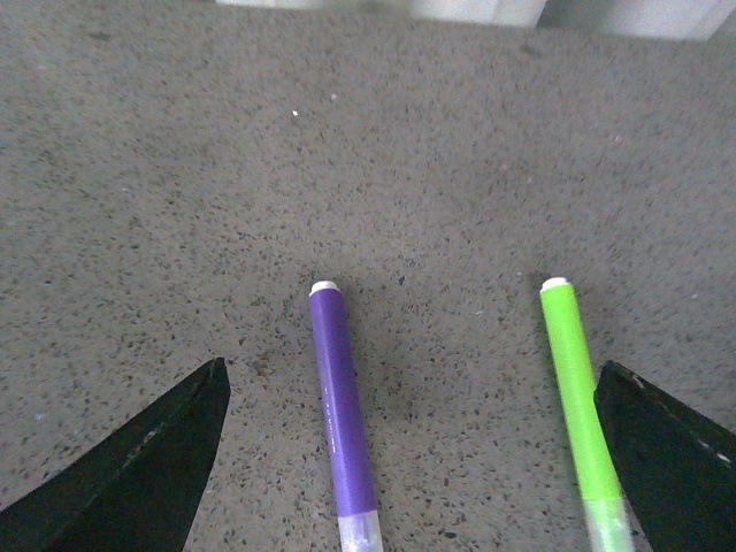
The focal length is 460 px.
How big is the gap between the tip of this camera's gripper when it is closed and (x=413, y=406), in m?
0.103

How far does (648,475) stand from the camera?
0.084 meters

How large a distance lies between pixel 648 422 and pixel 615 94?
0.933 feet

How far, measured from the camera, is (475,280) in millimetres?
228

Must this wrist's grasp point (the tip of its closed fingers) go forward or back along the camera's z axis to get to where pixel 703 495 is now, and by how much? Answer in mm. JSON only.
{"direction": "back", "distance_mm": 29}

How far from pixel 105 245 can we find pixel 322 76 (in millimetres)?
163

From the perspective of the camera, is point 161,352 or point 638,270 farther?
point 638,270

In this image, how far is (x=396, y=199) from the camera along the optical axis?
24.7 cm

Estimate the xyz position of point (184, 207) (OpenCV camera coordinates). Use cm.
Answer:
(-9.4, -3.9, 23.6)

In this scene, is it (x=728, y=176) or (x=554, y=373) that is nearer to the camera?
(x=554, y=373)

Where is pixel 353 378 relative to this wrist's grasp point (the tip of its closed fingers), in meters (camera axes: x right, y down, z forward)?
(-0.015, 0.019, 0.091)

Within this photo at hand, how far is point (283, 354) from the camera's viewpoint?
0.671 feet

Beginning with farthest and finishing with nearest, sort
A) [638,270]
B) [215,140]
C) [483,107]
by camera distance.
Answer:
[483,107]
[215,140]
[638,270]

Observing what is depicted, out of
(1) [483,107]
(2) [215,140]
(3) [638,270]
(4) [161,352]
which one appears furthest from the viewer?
(1) [483,107]

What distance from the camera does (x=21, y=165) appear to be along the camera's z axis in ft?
0.796

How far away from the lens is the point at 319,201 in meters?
0.243

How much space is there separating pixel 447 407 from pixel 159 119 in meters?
0.224

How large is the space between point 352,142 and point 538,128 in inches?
4.53

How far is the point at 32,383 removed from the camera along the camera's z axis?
19.1 centimetres

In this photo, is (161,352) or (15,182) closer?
(161,352)

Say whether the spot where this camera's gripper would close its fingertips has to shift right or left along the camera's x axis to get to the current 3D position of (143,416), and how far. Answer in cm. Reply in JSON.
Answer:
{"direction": "left", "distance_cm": 4.7}

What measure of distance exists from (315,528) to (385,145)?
19.7 centimetres

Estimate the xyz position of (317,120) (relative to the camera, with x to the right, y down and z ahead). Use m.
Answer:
(-0.029, -0.096, 0.270)

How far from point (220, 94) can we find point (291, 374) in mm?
179

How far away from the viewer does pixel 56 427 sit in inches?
7.23

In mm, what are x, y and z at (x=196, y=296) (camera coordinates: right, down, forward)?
(-80, 6, 214)

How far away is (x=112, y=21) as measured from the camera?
300mm
